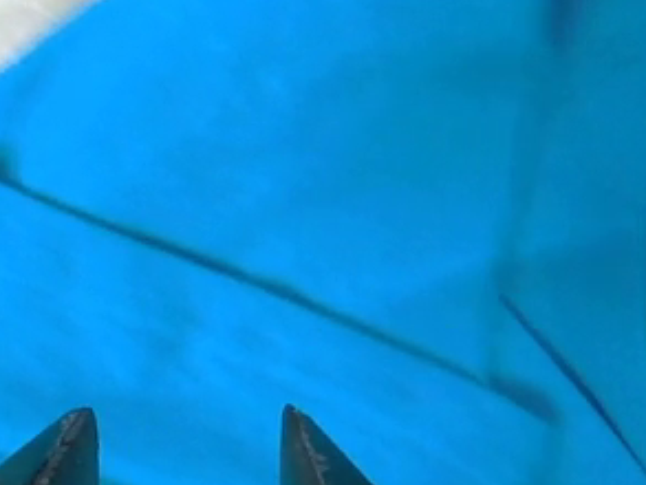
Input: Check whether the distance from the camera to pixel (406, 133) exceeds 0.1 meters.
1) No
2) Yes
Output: 2)
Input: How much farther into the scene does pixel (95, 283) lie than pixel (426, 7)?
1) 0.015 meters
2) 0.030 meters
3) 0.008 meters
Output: 2)
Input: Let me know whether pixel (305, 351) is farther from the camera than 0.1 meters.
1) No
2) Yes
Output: 2)
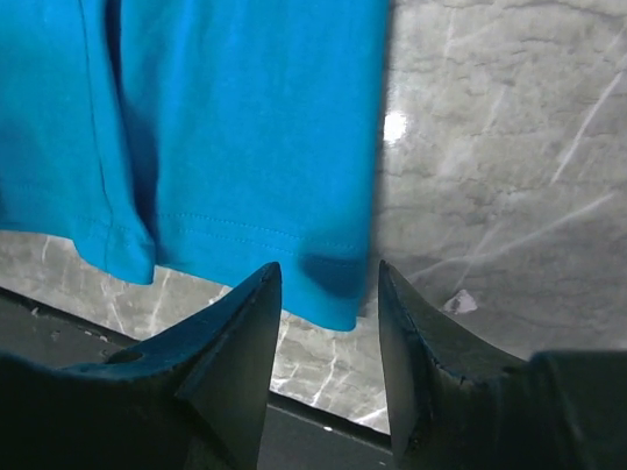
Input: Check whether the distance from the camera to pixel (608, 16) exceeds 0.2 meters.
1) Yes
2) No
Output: 2)
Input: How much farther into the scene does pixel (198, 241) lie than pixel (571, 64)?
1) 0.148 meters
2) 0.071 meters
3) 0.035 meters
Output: 2)
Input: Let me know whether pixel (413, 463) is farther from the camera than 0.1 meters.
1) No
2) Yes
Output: 1)
